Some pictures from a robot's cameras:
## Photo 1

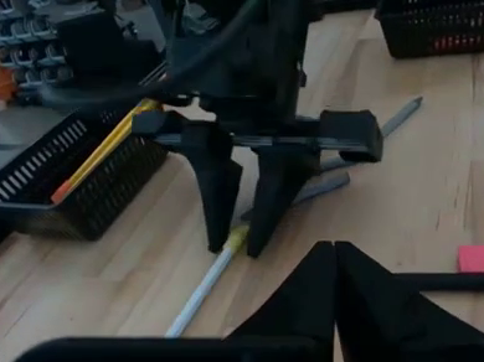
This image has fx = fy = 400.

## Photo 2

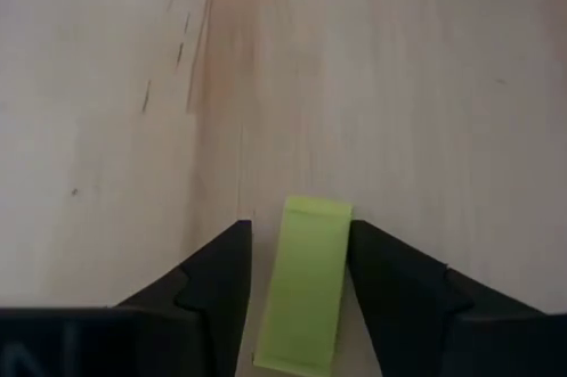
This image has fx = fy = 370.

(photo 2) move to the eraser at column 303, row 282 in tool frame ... 0.2 centimeters to the left / 0.3 centimeters down / 1.5 centimeters back.
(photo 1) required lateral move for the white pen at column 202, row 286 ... Left.
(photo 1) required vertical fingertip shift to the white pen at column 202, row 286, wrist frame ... 9.2 centimeters down.
